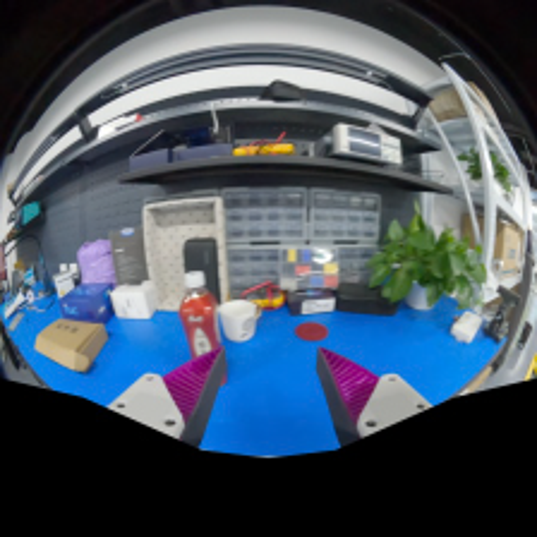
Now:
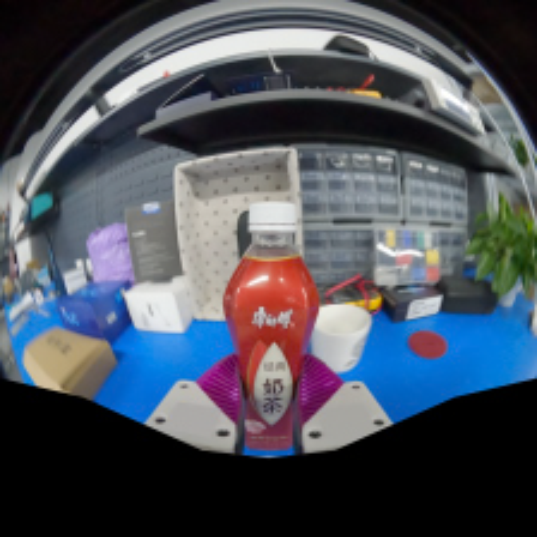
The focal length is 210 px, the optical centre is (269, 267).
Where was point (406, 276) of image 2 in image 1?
[304, 283]
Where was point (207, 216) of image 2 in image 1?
[165, 239]
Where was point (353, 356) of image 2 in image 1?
[244, 330]
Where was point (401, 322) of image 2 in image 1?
[298, 315]
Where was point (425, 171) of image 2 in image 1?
[332, 201]
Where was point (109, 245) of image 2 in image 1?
[96, 257]
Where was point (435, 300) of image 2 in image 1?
[327, 301]
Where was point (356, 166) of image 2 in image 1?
[269, 203]
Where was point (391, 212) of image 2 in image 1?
[297, 235]
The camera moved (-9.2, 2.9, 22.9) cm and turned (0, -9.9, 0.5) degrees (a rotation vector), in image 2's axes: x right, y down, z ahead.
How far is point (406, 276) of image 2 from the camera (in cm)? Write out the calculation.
Match in image 1: (304, 283)
Lens distortion: too large to triangulate
Depth by eye: about 41.8 cm
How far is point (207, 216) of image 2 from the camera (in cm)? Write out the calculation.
Match in image 1: (165, 239)
Lens distortion: too large to triangulate
Depth by eye: about 47.2 cm
